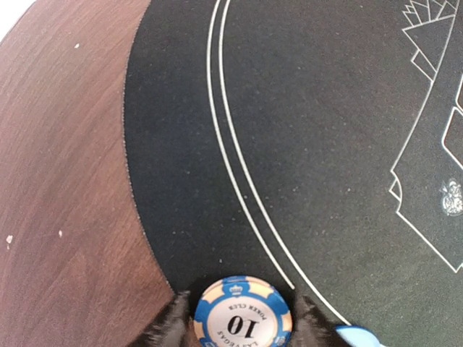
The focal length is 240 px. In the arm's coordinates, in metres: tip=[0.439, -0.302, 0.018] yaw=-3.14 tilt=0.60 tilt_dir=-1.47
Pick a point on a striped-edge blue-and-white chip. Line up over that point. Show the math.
Striped-edge blue-and-white chip: pixel (242, 314)
Where the gripper would land: (240, 306)
Error right in the picture ≈ 0.001 m
Error up in the picture ≈ 0.000 m
Picture right, in the arm's axes = (cos(yaw), sin(yaw)) = (cos(-3.14), sin(-3.14)) = (-1.000, -0.002)
Picture up, in the arm's axes = (-sin(yaw), cos(yaw)) = (0.002, -1.000)
Move = error right * picture right + error up * picture up = 0.001 * (-1.000, -0.002) + 0.000 * (0.002, -1.000) = (-0.001, 0.000) m
Target = tip + move = (0.439, -0.302) + (-0.001, 0.000) = (0.438, -0.302) m
Length of the move = sqrt((-0.001)^2 + 0.000^2) = 0.001 m
Lined up already (within 0.02 m)? 0.001 < 0.02, so yes
